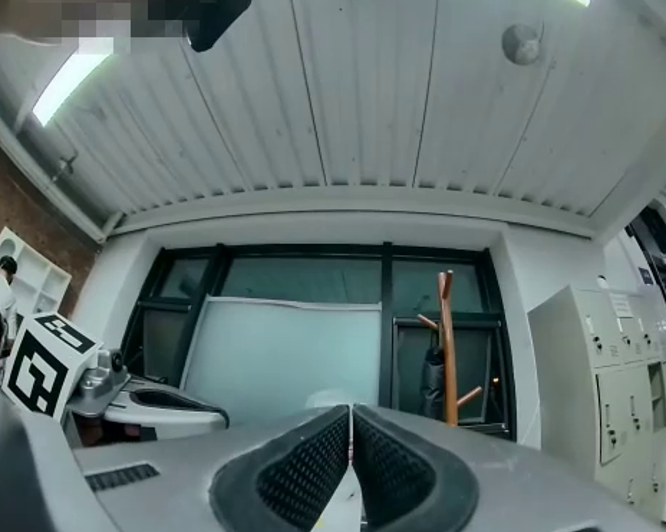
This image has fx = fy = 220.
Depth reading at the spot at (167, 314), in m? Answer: Around 1.96 metres.
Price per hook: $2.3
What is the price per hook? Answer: The price per hook is $2.3.
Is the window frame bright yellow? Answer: No, it's dark.
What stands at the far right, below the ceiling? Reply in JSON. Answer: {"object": "lockers"}
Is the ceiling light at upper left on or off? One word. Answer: On
